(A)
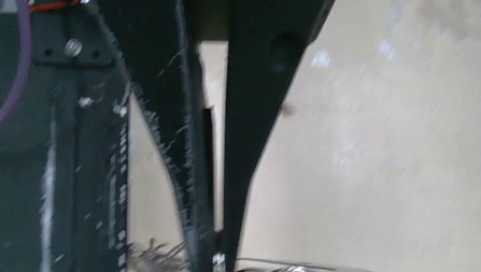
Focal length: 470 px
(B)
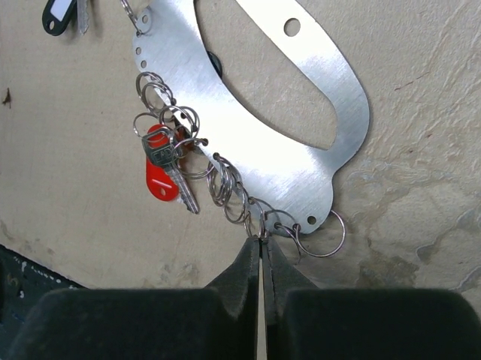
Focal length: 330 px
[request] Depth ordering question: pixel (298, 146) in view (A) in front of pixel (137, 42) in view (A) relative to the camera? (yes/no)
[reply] No
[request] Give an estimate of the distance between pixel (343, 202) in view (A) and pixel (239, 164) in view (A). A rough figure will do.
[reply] 32 centimetres
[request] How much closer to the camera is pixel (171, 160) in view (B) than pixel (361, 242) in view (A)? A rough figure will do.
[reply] 23 centimetres
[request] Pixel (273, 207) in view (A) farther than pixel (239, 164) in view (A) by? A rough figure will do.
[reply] 30 centimetres
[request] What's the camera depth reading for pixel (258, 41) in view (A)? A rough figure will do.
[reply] 10 centimetres
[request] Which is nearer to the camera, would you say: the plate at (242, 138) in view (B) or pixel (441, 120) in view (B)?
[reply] Pixel (441, 120) in view (B)
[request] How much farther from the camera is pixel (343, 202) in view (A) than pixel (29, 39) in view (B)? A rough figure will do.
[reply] 17 centimetres
